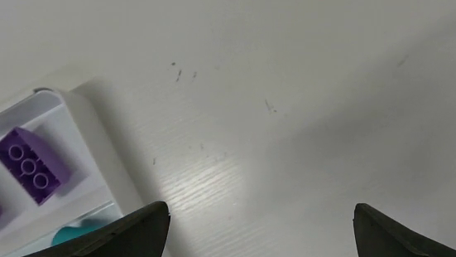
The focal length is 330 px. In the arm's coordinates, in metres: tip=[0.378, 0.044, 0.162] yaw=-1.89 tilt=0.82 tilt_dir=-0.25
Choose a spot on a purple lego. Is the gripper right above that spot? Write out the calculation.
Purple lego: pixel (34, 163)
Spot straight below the gripper: (279, 182)
Gap right in the image ≈ -0.208 m
Gap up in the image ≈ 0.018 m
Image right, in the arm's axes = (cos(yaw), sin(yaw)) = (cos(-1.89), sin(-1.89)) = (-0.314, -0.949)
Image up, in the arm's axes = (-sin(yaw), cos(yaw)) = (0.949, -0.314)
Move = gap right × image right + gap up × image up = -0.208 × (-0.314, -0.949) + 0.018 × (0.949, -0.314) = (0.082, 0.192) m
Goal = tip + move = (0.378, 0.044) + (0.082, 0.192) = (0.460, 0.236) m
Length of the move = √(0.082² + 0.192²) = 0.209 m
Lined up (within 0.02 m)? 0.209 ≥ 0.02, so no
